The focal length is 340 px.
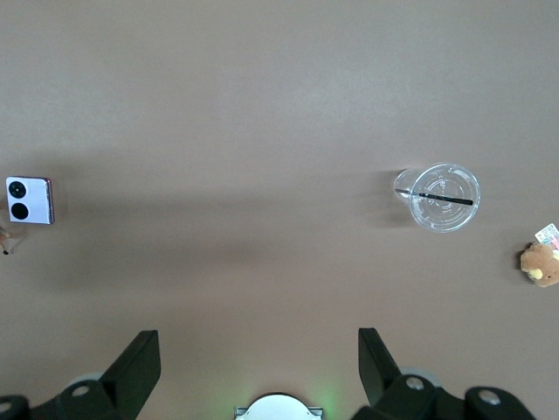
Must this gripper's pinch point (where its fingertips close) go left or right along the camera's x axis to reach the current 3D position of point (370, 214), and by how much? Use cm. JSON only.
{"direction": "right", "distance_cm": 17.3}

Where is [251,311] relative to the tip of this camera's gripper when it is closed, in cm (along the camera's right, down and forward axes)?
(-4.7, 13.5, 49.9)

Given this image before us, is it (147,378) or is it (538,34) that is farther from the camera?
(538,34)

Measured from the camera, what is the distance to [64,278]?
66.2 cm

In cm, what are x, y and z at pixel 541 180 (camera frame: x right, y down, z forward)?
(46.3, -5.5, 59.5)

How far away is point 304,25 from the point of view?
559 millimetres

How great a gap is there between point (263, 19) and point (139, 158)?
323 mm

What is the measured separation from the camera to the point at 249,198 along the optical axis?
61.9cm

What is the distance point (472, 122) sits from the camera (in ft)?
1.90

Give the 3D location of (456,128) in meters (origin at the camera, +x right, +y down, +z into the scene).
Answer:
(0.303, -0.144, 0.583)

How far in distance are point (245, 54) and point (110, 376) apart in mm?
558

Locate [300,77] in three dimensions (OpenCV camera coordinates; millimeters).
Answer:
(31, -228, 575)

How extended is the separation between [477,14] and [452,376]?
669mm

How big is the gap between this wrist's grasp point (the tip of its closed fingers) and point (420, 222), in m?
0.39

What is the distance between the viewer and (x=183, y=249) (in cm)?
64.2

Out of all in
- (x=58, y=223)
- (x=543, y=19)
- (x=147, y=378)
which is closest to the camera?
(x=147, y=378)

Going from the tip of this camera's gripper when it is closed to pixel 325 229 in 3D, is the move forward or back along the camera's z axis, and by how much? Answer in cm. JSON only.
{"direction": "forward", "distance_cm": 46.2}

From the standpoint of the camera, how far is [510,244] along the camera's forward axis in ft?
2.04

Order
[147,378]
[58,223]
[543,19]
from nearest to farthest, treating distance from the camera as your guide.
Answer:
[147,378] → [543,19] → [58,223]

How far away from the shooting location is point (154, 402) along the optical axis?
0.71 m

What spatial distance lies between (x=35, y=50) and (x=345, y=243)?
0.64 meters

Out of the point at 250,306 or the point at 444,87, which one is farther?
the point at 250,306

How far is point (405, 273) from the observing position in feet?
2.09

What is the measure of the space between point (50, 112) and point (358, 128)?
0.55 m

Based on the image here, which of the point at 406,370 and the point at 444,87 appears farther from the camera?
the point at 406,370

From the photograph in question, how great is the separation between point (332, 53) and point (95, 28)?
404 millimetres

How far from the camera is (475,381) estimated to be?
0.68 meters
